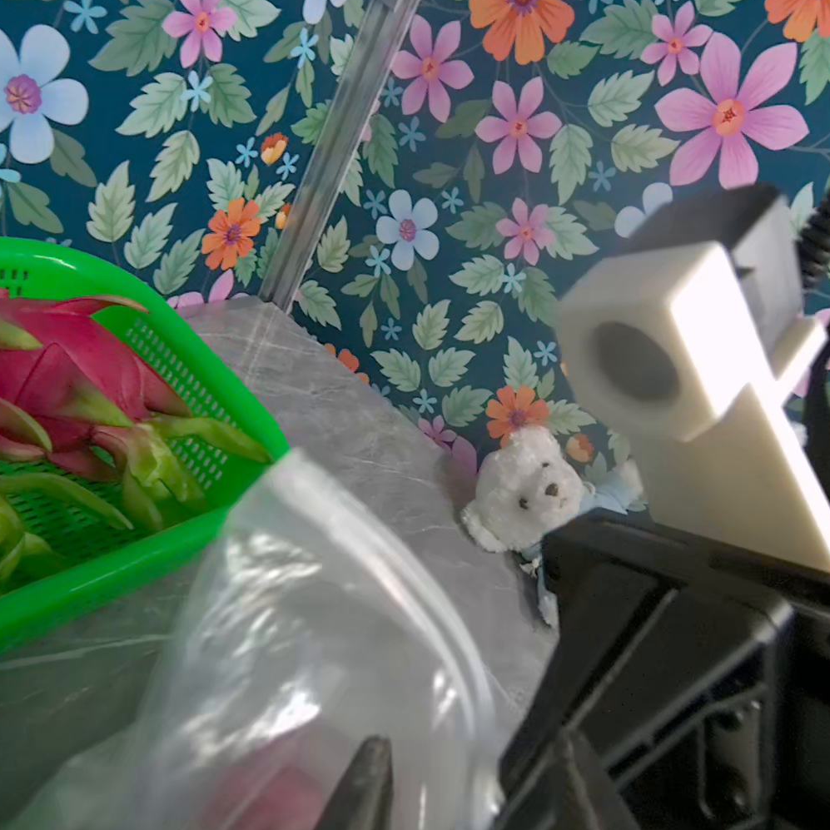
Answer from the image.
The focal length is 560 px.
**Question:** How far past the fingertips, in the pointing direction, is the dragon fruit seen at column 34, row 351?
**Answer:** Estimated 26.2 centimetres.

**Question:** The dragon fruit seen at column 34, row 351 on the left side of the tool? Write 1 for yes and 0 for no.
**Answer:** 1

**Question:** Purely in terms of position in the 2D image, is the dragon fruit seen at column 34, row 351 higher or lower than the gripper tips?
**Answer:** In the 2D image, the dragon fruit seen at column 34, row 351 appears higher than the gripper tips.

